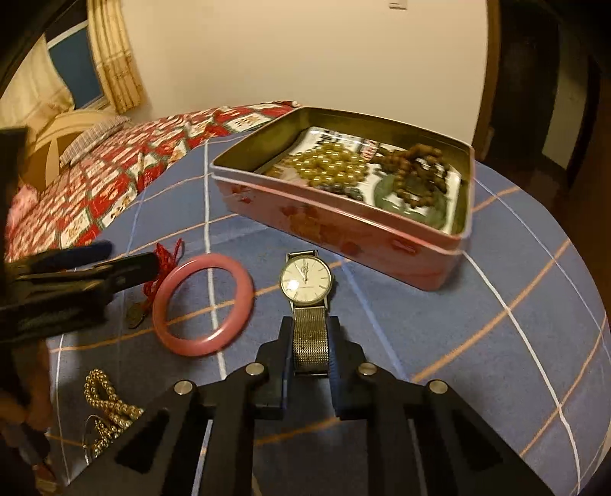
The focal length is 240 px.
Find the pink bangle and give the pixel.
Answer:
(204, 305)

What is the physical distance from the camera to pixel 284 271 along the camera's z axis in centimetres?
14.3

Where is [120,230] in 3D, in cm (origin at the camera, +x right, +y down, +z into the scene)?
(-21.5, -3.7, 20.4)

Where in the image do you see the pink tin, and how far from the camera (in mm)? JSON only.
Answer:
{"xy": [343, 225], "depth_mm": 137}

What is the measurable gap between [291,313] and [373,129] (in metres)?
0.209

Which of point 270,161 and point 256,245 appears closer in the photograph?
point 256,245

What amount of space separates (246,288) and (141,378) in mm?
100

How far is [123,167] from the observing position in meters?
0.340

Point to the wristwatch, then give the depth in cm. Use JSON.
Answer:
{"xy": [305, 280], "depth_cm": 13.8}

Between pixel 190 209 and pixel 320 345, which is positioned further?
pixel 190 209

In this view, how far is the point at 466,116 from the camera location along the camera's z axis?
0.788m

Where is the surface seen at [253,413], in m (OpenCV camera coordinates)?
(-0.017, 0.048, 0.062)

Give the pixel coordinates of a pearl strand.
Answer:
(102, 400)

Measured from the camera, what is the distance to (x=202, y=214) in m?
0.204

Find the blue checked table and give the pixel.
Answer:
(515, 289)

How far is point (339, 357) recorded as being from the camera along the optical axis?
85mm

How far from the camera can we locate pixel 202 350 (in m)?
0.123

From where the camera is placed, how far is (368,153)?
0.230m

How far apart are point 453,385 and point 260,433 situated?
10.5 centimetres

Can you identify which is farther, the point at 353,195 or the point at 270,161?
the point at 270,161

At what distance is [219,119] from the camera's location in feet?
1.322

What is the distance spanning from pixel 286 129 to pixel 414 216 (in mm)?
175
